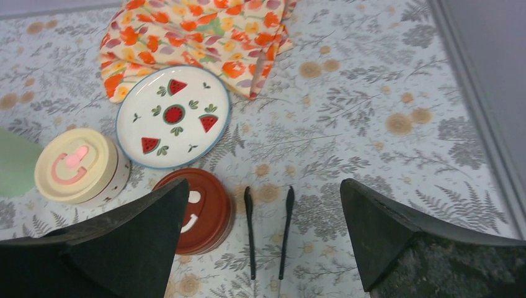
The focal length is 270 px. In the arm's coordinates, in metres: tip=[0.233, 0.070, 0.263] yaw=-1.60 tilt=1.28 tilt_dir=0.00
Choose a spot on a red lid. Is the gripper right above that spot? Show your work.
Red lid: at (209, 216)
Where the gripper would land: (284, 234)
Gap right in the picture ≈ -0.094 m
Gap up in the picture ≈ 0.016 m
Picture right, in the arm's axes = (cos(yaw), sin(yaw)) = (cos(-1.60), sin(-1.60)) = (-0.029, -1.000)
Picture up, in the arm's axes = (-sin(yaw), cos(yaw)) = (1.000, -0.029)
Move = gap right × picture right + gap up × picture up = -0.094 × (-0.029, -1.000) + 0.016 × (1.000, -0.029) = (0.019, 0.094) m
Goal = tip + move = (0.233, 0.070) + (0.019, 0.094) = (0.252, 0.164) m
Distance to move = √(0.019² + 0.094²) = 0.096 m
Lined up (within 0.02 m)? 0.096 ≥ 0.02, so no
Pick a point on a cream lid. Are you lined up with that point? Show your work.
Cream lid: at (75, 167)
Where the gripper would land: (284, 234)
Gap right in the picture ≈ -0.301 m
Gap up in the picture ≈ 0.091 m
Picture right, in the arm's axes = (cos(yaw), sin(yaw)) = (cos(-1.60), sin(-1.60)) = (-0.029, -1.000)
Picture up, in the arm's axes = (-sin(yaw), cos(yaw)) = (1.000, -0.029)
Move = gap right × picture right + gap up × picture up = -0.301 × (-0.029, -1.000) + 0.091 × (1.000, -0.029) = (0.100, 0.298) m
Goal = tip + move = (0.233, 0.070) + (0.100, 0.298) = (0.333, 0.368) m
Distance to move = √(0.100² + 0.298²) = 0.314 m
Lined up (within 0.02 m)? 0.314 ≥ 0.02, so no
